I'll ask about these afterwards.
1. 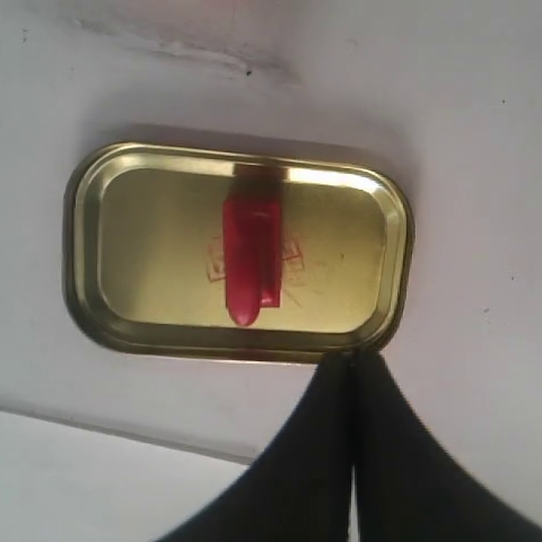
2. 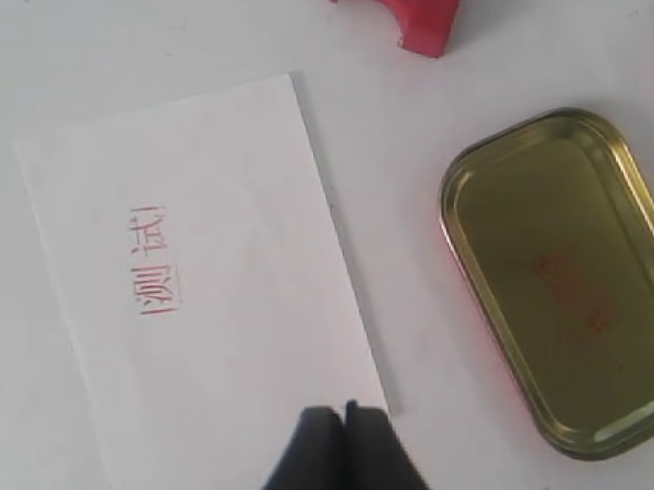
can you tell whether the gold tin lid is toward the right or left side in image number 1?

left

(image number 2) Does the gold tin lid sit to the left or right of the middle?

right

